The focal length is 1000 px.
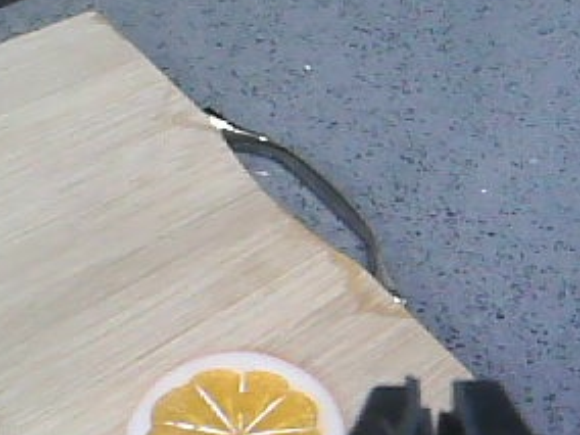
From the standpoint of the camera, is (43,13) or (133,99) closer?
(133,99)

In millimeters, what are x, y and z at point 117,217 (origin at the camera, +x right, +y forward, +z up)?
(-54, 333, 0)

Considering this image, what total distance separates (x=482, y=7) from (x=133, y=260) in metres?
0.209

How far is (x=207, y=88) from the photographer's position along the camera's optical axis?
1.311 feet

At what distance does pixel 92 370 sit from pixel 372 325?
0.081 m

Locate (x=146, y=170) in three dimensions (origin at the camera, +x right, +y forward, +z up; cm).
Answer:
(-4.8, 34.7, 1.6)

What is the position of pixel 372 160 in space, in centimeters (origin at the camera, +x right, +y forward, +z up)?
(3.1, 37.5, 2.1)

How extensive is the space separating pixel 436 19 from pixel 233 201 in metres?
0.149

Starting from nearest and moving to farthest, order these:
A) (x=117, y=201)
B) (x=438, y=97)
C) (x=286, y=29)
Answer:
(x=117, y=201), (x=438, y=97), (x=286, y=29)

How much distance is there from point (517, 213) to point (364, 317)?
0.085 meters

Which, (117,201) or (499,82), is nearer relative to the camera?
(117,201)

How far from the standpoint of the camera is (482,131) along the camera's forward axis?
1.266 feet

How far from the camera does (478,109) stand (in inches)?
15.56

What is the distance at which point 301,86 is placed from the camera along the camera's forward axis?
0.402 metres

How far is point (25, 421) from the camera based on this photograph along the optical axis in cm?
28.5

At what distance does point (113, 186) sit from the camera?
1.122 ft

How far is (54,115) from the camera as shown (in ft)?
1.196

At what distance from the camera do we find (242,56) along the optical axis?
1.356 feet

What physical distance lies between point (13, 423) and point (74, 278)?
0.164ft

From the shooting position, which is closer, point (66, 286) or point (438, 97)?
point (66, 286)

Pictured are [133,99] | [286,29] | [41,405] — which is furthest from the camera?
[286,29]

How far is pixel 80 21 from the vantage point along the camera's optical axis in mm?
399
